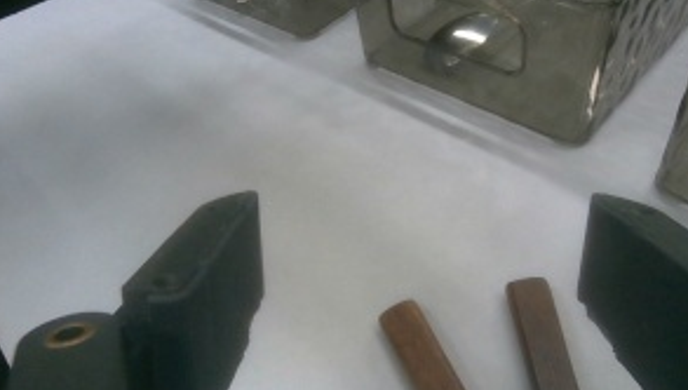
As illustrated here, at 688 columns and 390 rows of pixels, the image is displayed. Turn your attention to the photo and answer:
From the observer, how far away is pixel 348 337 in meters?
0.202

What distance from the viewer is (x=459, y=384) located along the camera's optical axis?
0.172 m

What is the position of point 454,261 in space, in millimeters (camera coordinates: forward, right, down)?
(217, 47, 29)

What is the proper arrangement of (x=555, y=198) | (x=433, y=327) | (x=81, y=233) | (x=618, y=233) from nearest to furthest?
(x=618, y=233) → (x=433, y=327) → (x=555, y=198) → (x=81, y=233)

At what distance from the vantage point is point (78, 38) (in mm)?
422

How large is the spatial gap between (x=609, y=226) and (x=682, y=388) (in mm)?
29

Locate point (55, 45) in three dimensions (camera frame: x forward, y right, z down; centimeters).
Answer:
(42.1, -23.1, -12.0)

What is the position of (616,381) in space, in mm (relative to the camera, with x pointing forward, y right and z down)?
(171, 94, 65)

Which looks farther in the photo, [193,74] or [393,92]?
[193,74]

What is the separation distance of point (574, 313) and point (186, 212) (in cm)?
18.8

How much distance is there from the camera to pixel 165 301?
0.215 feet

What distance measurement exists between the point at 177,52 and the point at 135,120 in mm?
76

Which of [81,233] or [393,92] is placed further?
[393,92]

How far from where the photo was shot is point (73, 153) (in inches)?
12.53

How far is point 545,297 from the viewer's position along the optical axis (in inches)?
7.34

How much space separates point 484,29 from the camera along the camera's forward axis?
0.846 feet

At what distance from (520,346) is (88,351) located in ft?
0.526

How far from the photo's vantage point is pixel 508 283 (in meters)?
0.205

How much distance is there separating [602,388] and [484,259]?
66 millimetres

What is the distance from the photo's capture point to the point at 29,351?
0.210ft

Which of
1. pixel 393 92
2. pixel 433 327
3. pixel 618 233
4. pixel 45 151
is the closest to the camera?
pixel 618 233

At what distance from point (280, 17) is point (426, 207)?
7.81 inches

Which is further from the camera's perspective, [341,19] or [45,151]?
[341,19]
